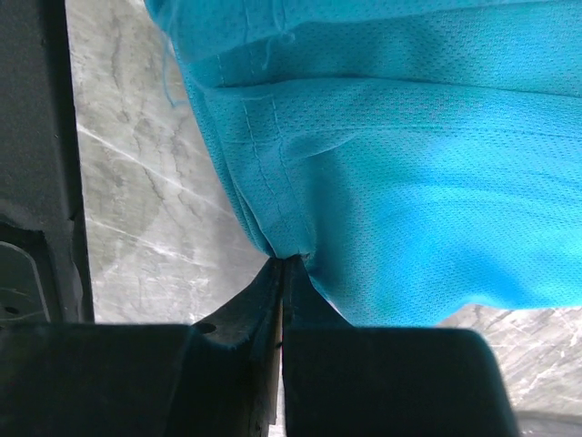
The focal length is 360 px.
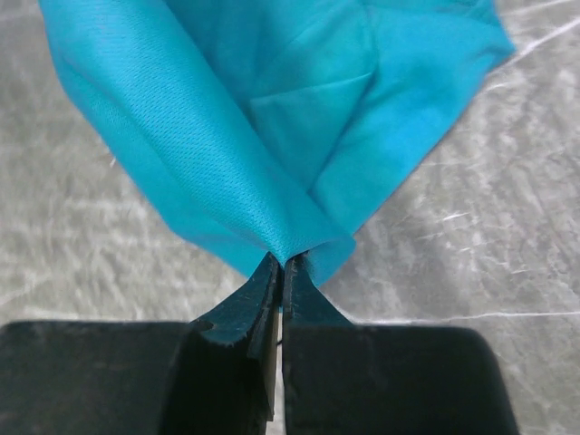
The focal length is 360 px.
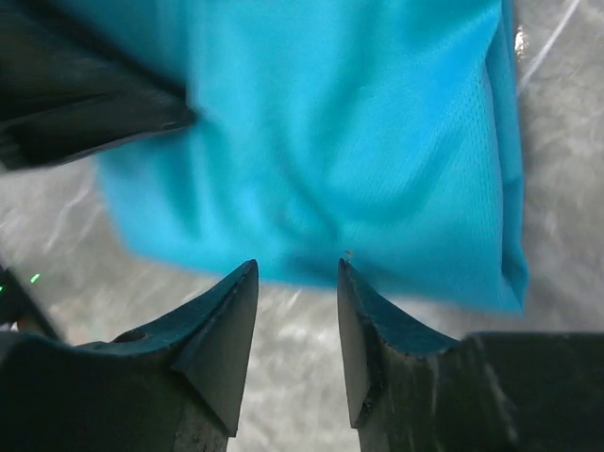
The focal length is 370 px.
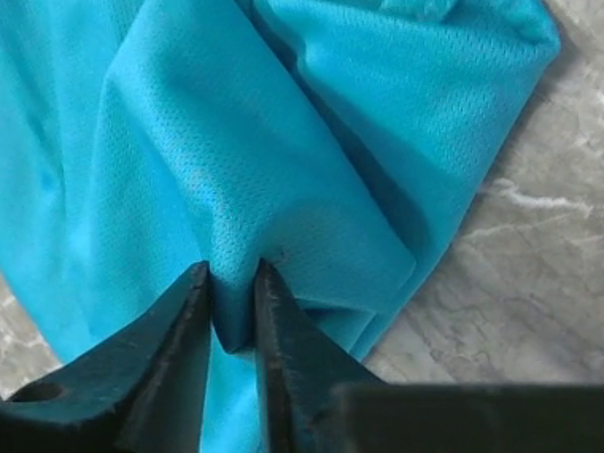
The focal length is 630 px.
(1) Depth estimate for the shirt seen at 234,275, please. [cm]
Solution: 14.0 cm
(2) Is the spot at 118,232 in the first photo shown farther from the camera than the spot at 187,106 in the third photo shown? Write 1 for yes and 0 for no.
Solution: 0
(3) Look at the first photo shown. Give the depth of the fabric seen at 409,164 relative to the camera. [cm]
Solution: 11.0 cm
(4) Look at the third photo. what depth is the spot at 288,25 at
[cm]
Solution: 14.7 cm
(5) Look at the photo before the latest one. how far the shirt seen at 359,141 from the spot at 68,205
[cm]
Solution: 29.4 cm
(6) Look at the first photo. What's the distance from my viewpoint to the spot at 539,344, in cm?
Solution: 20.9 cm
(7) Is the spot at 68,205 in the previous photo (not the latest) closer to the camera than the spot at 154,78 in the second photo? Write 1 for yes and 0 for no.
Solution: 0
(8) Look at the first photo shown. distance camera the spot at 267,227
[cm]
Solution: 12.5 cm
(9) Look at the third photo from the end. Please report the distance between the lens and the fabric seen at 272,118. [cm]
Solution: 23.9 cm
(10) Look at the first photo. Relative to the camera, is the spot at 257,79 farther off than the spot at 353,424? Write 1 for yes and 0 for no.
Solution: 1
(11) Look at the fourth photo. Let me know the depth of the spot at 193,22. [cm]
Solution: 16.0 cm
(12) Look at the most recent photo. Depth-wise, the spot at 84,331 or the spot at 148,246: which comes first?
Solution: the spot at 148,246
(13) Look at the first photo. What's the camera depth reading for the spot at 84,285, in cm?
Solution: 16.4 cm
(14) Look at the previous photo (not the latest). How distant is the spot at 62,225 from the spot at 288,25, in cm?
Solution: 31.0 cm
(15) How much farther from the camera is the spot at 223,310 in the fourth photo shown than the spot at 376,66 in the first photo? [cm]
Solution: 4.7 cm
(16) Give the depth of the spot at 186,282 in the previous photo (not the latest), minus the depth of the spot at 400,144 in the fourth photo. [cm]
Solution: 9.9 cm
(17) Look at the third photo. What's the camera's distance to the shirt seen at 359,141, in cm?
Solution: 14.9 cm
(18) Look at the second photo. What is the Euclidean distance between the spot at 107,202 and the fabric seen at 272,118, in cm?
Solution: 16.2 cm
